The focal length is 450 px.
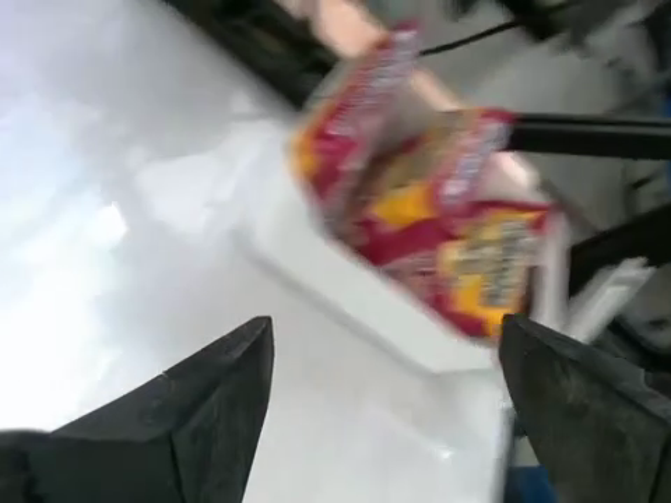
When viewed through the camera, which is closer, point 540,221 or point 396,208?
point 396,208

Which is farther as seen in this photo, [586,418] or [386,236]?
[386,236]

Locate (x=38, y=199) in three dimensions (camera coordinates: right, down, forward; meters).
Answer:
(-0.145, -0.026, 0.225)

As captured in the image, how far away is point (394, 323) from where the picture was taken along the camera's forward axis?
275mm

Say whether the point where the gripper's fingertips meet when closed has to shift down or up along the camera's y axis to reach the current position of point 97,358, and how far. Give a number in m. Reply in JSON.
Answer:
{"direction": "down", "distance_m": 0.030}

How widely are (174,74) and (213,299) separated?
152 millimetres

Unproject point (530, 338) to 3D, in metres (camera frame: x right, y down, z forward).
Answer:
(0.039, 0.017, 0.088)

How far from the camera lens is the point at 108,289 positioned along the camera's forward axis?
226mm

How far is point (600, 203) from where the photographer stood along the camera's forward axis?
243.1 cm

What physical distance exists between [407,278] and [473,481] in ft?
0.507

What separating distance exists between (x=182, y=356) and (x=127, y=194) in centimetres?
9.3

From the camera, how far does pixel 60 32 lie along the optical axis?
0.265m

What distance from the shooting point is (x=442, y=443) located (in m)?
0.296

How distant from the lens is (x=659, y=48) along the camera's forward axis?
3187 millimetres

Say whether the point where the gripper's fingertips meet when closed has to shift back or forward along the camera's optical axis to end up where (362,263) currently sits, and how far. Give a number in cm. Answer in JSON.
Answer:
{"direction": "forward", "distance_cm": 13.8}

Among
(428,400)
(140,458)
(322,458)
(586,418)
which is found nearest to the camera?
(140,458)

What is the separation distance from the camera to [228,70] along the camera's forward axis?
0.321 meters

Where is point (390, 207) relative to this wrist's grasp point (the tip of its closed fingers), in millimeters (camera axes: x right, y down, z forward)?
(15, -42, 122)

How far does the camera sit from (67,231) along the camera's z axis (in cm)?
22.7

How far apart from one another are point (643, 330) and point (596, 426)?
0.509 metres

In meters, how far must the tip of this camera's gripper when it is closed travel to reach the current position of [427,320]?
0.155

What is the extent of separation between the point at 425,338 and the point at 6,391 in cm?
21.2

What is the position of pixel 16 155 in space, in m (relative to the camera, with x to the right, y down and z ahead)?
(-0.158, -0.047, 0.227)

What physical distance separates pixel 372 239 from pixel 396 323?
0.061 metres

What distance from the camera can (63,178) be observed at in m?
0.235

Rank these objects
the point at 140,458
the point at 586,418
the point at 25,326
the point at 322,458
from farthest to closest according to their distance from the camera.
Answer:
the point at 322,458, the point at 25,326, the point at 586,418, the point at 140,458

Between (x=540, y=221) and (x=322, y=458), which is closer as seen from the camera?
(x=322, y=458)
